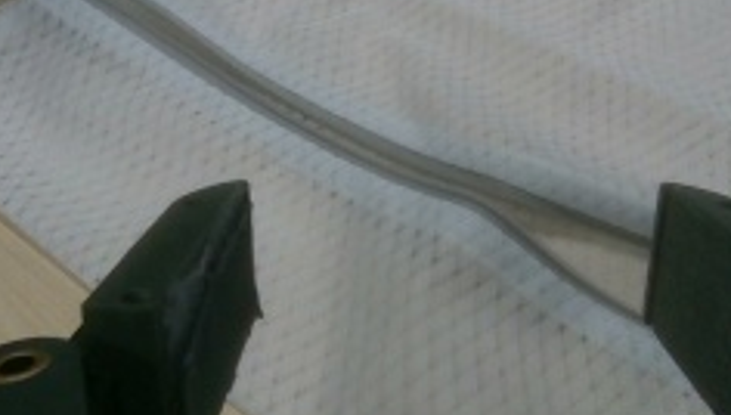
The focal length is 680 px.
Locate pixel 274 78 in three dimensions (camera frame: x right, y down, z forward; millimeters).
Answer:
(-32, -46, 239)

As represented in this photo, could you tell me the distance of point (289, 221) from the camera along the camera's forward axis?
0.667 ft

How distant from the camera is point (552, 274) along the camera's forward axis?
0.187 m

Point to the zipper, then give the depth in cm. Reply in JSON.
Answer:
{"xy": [354, 137], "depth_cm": 22.2}

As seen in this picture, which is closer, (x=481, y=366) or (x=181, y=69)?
(x=481, y=366)

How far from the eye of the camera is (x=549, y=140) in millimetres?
216

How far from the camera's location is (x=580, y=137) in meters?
0.216

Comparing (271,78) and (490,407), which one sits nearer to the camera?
(490,407)

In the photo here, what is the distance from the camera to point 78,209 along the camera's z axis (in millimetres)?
211

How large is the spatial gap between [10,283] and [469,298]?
0.135 m

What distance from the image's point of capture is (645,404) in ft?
0.550

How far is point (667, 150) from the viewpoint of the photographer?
0.213 metres

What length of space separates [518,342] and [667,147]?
0.287ft

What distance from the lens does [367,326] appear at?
7.19 inches

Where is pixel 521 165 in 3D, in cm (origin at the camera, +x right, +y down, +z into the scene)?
(4.9, -1.3, 21.0)

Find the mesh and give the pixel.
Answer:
(667, 10)

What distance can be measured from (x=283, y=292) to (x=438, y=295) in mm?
43

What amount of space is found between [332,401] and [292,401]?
0.010 metres
